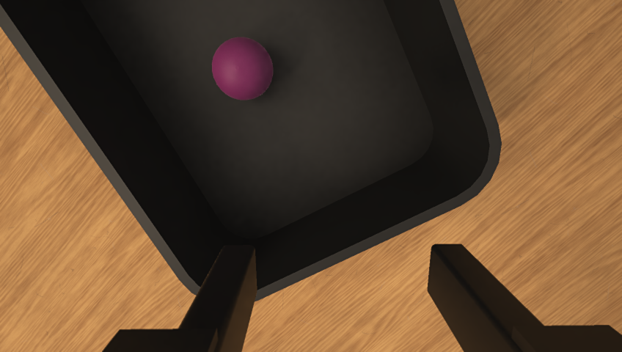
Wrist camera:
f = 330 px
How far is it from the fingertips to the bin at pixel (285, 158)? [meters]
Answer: Approx. 0.157 m.
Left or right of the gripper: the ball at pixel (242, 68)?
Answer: Left.
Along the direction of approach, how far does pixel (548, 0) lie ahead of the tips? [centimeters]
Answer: Approx. 15.8 cm.
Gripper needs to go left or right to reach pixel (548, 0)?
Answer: Right.
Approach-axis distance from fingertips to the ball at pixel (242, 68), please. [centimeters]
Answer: Approx. 10.9 cm.
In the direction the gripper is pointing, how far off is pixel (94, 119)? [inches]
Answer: Approx. 3.1 in.
